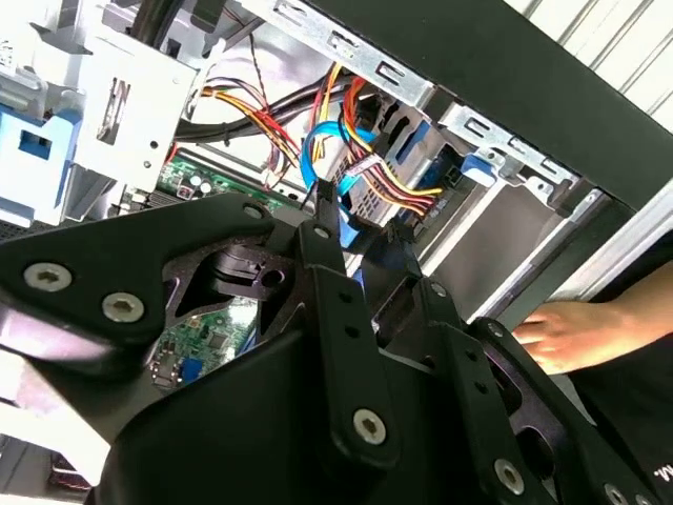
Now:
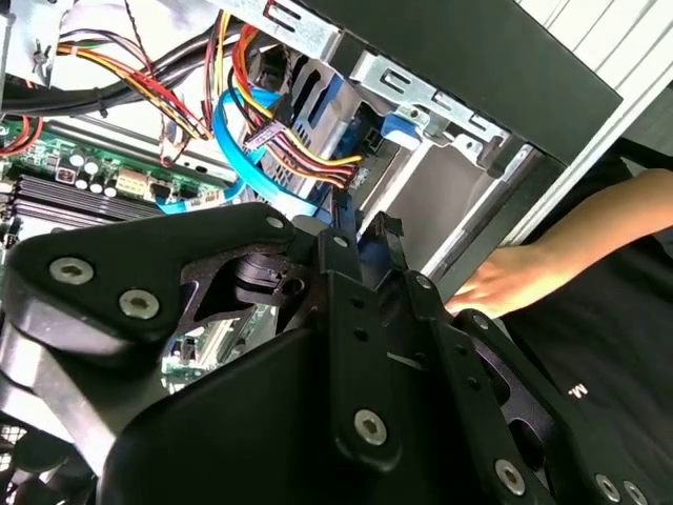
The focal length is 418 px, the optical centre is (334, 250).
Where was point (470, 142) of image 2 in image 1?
[541, 184]
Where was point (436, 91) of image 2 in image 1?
[512, 137]
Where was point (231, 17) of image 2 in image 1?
[340, 71]
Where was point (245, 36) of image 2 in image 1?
[354, 86]
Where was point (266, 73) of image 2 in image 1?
[360, 117]
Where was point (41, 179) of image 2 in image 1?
[165, 194]
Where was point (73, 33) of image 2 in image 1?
[211, 80]
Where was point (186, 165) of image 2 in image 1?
[281, 192]
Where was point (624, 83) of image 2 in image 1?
out of view
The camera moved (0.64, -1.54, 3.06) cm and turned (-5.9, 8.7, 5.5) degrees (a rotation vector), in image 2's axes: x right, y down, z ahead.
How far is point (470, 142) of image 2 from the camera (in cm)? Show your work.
Match in image 1: (541, 184)
Lens distortion: small
Corrected for the turn = (541, 184) rotated by (5.9, -8.7, -5.5) degrees = (462, 128)
Disparity in y = 128 − 142 = -14 px
Pixels from centre = 128 − 250 = -122 px
Depth = (focal length × move down − pixels from centre × move ahead) / disparity = (418 × (-1.54) − (-122) × 3.06) / (-14) = (-643.72 − (-373.32)) / (-14) = -270.4 / (-14) = 19.3 cm
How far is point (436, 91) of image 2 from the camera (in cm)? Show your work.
Match in image 1: (512, 137)
Lens distortion: small
Corrected for the turn = (512, 137) rotated by (5.9, -8.7, -5.5) degrees = (433, 83)
Disparity in y = 83 − 91 = -8 px, too small to triangulate
Estimated depth ≈ 16.2 cm
